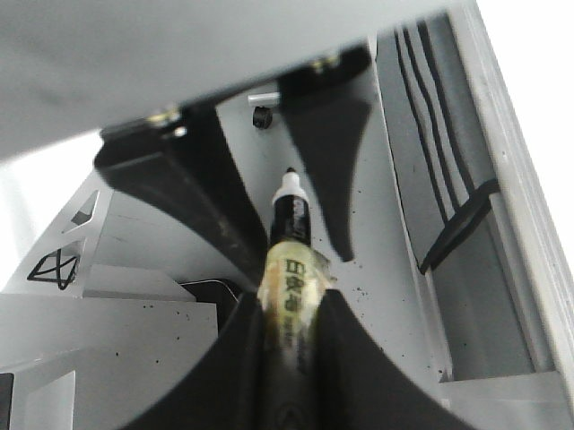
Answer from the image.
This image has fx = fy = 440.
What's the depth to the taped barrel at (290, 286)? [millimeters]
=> 122
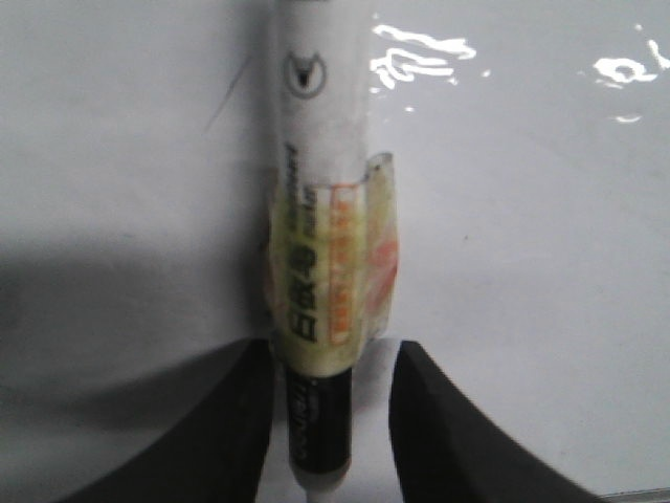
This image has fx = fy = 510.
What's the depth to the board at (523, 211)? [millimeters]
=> 123
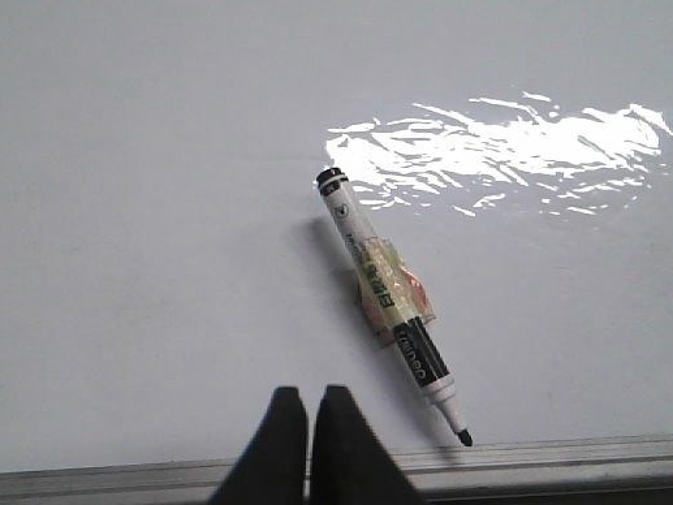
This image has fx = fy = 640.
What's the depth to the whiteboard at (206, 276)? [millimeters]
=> 305
